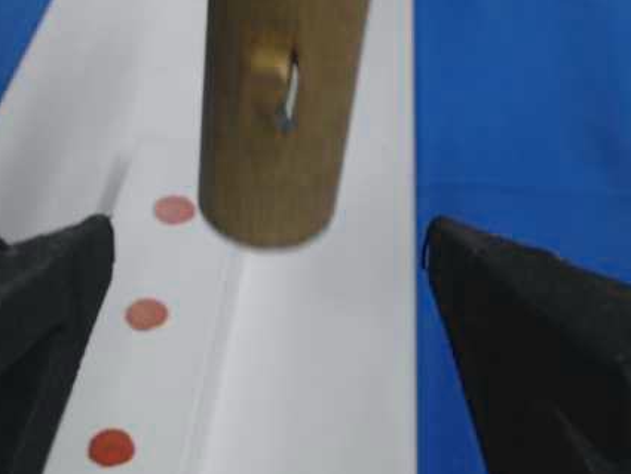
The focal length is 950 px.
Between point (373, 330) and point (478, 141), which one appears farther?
point (478, 141)

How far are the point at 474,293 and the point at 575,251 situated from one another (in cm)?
32.4

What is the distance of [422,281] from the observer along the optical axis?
429mm

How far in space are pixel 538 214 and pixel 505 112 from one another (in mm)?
80

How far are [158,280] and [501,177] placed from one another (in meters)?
0.19

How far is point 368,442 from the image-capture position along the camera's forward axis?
364 millimetres

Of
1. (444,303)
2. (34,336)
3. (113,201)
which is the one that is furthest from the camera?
(113,201)

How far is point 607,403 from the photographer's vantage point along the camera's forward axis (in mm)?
95

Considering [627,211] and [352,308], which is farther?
[627,211]

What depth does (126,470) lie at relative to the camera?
331 millimetres

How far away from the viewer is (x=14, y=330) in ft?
0.39

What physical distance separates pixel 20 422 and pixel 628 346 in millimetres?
81

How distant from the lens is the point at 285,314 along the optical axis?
40.7 centimetres

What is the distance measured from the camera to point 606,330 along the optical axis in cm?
10.5

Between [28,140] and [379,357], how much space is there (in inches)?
8.60

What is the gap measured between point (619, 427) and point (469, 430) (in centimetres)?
29.0

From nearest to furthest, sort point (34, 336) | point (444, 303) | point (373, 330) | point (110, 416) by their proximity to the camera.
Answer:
point (34, 336) < point (444, 303) < point (110, 416) < point (373, 330)

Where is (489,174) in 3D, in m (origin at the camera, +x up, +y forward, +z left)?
(0.032, 0.484, -0.088)

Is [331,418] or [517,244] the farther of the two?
[331,418]

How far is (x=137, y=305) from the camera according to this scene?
382 millimetres

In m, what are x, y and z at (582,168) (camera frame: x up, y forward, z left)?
(0.035, 0.491, -0.136)

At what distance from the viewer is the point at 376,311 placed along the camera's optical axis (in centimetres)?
41.1

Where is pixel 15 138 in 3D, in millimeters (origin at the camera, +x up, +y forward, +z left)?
(51, 480, 155)
